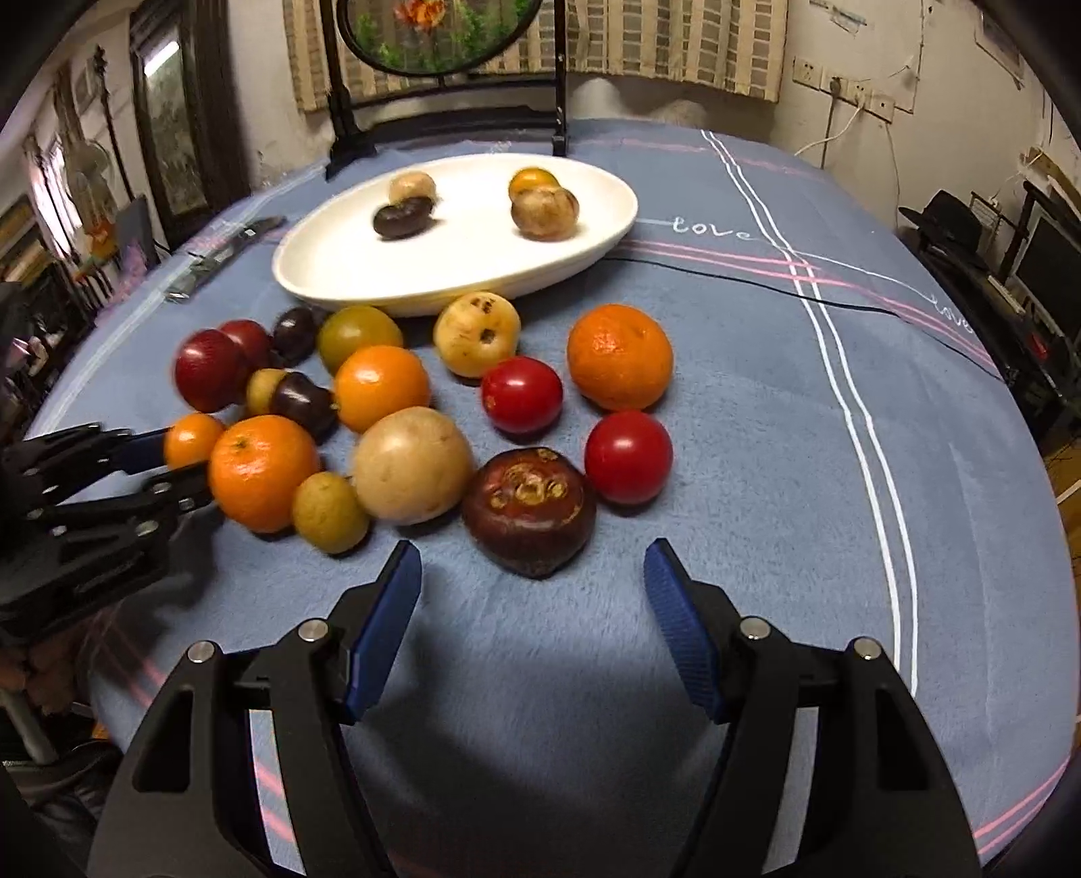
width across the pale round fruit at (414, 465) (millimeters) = 39
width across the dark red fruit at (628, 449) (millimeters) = 28
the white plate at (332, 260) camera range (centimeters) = 26
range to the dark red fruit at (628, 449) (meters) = 0.13
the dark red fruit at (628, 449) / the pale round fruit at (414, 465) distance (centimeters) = 6
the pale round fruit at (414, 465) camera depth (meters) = 0.12
